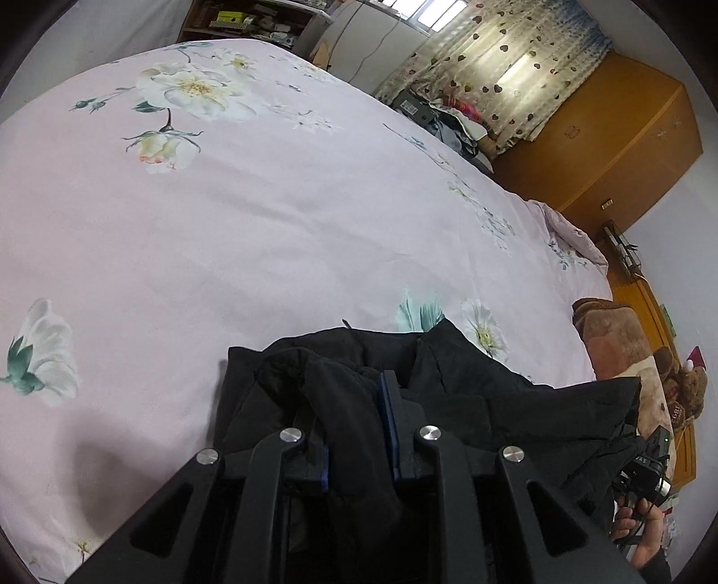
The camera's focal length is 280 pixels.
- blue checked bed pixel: Not in the image
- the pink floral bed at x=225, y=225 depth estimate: 19.6 cm
